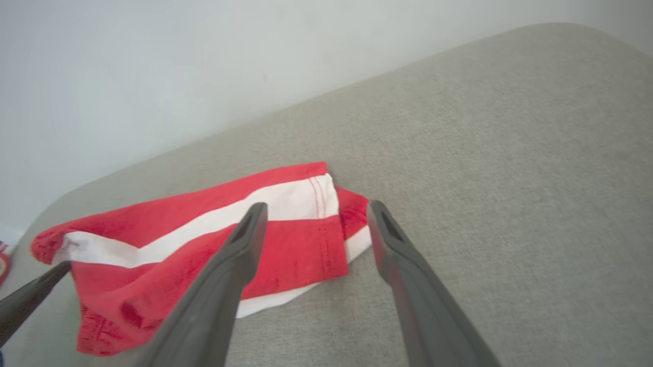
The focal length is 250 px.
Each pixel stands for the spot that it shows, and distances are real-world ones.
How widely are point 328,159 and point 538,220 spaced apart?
18.7 cm

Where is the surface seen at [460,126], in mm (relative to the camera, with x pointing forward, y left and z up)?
(238, -129, 74)

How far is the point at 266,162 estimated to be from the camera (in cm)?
30.2

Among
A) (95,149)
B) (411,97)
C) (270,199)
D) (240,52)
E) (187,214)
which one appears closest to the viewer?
(270,199)

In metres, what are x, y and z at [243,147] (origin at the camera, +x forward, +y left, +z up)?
(0.344, 0.116, 0.076)

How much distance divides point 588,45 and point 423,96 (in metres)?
0.20

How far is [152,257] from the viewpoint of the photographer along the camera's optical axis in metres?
0.23

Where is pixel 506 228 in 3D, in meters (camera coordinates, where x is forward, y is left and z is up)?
(0.175, -0.128, -0.019)

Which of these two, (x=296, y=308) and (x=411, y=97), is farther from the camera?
(x=411, y=97)

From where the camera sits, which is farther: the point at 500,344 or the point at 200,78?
the point at 200,78

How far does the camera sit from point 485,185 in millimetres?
196

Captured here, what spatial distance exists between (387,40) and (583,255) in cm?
46.0

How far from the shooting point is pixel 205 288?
0.07 metres

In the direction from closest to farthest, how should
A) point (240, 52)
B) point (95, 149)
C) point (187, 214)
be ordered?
point (187, 214), point (240, 52), point (95, 149)

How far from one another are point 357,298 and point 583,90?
287 mm

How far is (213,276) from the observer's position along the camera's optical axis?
73mm

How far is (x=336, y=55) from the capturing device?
0.48 metres

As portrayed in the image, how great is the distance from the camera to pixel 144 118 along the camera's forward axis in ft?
1.81

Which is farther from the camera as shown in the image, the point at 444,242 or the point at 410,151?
the point at 410,151

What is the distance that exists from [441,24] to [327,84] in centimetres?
23.3

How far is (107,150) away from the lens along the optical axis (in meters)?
0.61

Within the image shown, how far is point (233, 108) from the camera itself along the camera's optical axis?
54.8 centimetres

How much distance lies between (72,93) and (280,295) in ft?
2.16
